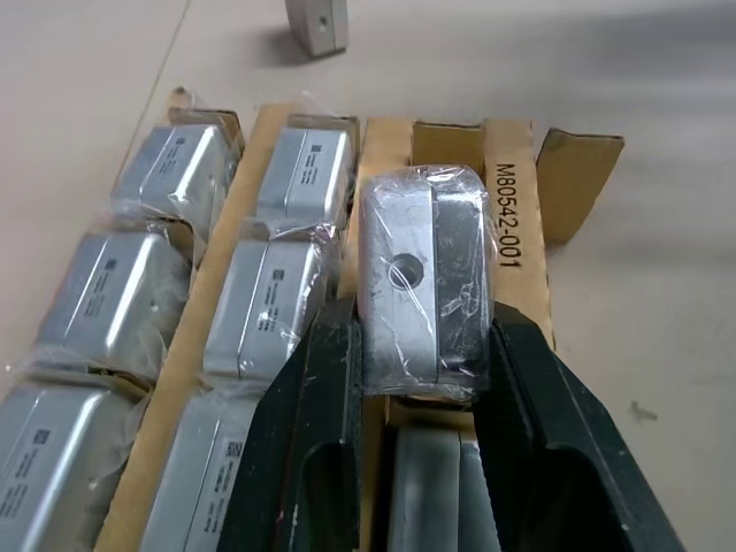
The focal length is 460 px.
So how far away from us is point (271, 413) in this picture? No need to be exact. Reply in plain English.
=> From the viewpoint of this photo, point (271, 413) is 64mm away.
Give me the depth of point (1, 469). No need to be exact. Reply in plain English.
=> The estimated depth of point (1, 469) from the camera is 93mm.
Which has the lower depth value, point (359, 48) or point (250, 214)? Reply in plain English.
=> In this photo, of point (359, 48) and point (250, 214), the one closer to the camera is point (250, 214).
